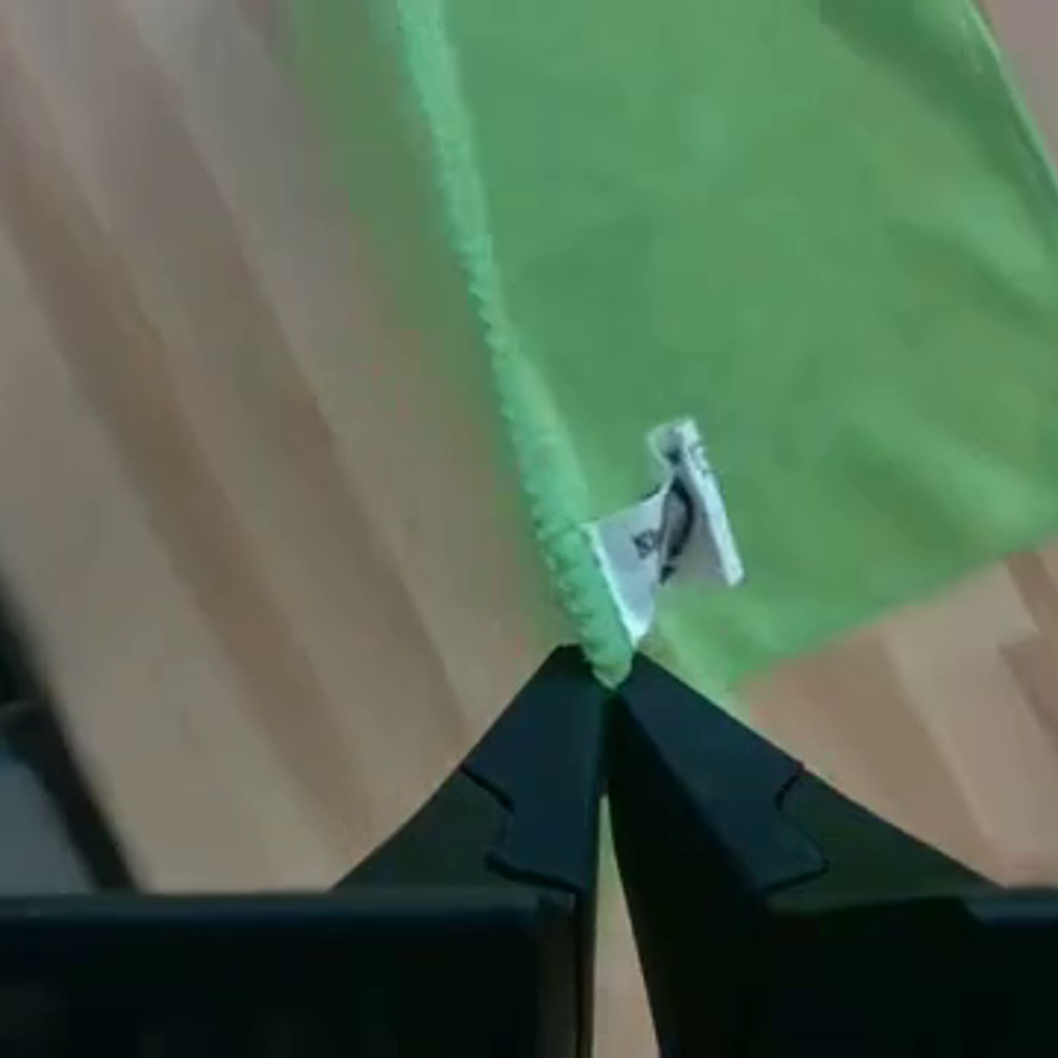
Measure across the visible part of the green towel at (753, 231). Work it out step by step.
True span ≈ 19.2 cm
Opposite edges: (460, 377), (1018, 101)
Span in pixels = √((1018 − 460)² + (377 − 101)²) = 623 px
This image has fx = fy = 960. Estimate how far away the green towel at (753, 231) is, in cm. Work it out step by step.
Distance = focal length × true span ÷ span in pixels = 960 × 19.2 ÷ 623 = 29.6 cm
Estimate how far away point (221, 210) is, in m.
0.327
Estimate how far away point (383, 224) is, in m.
0.319
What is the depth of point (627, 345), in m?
0.309
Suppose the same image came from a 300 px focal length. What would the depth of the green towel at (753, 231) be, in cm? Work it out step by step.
Distance = focal length × true span ÷ span in pixels = 300 × 19.2 ÷ 623 = 9.2 cm
